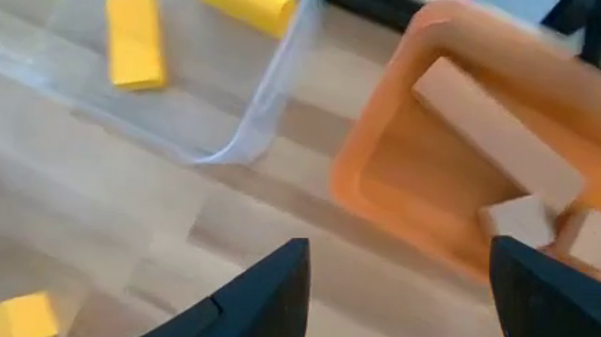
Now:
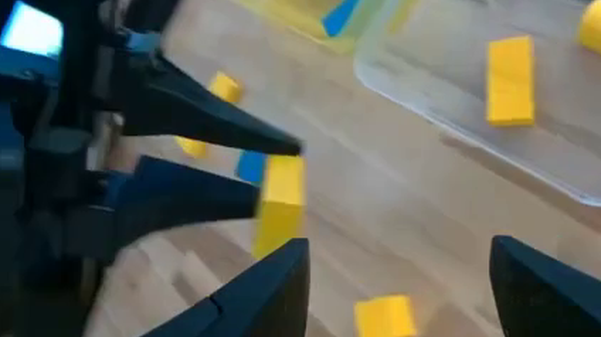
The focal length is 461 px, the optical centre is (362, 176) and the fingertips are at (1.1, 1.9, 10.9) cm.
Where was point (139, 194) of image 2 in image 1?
out of view
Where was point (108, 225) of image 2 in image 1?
out of view
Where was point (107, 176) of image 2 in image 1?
out of view
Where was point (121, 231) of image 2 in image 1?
out of view
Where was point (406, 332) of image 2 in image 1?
[47, 332]
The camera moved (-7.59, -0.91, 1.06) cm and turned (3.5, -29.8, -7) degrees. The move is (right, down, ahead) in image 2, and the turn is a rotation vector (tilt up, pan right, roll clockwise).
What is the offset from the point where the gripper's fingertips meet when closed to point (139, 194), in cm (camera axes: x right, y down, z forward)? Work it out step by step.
Same point in image 1: out of view, so can't triangulate
Depth ≈ 19.7 cm
Right of the camera = (x - centre x) × depth / focal length = (139 - 362) × 19.7 / 461 = -9.5 cm
Down from the camera = (y - centre y) × depth / focal length = (194 - 176) × 19.7 / 461 = 0.8 cm
Offset = (right, down, depth) - fingertips = (-9.5, 0.8, 19.7) - (1.1, 1.9, 10.9) = (-10.6, -1.1, 8.8) cm
Would the fingertips close on that exact spot? no
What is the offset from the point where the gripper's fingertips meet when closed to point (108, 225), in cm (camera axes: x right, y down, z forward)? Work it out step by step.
Same point in image 1: out of view, so can't triangulate
Depth ≈ 18.5 cm
Right of the camera = (x - centre x) × depth / focal length = (108 - 362) × 18.5 / 461 = -10.2 cm
Down from the camera = (y - centre y) × depth / focal length = (225 - 176) × 18.5 / 461 = 2.0 cm
Offset = (right, down, depth) - fingertips = (-10.2, 2.0, 18.5) - (1.1, 1.9, 10.9) = (-11.3, 0.1, 7.6) cm
Would the fingertips close on that exact spot? no
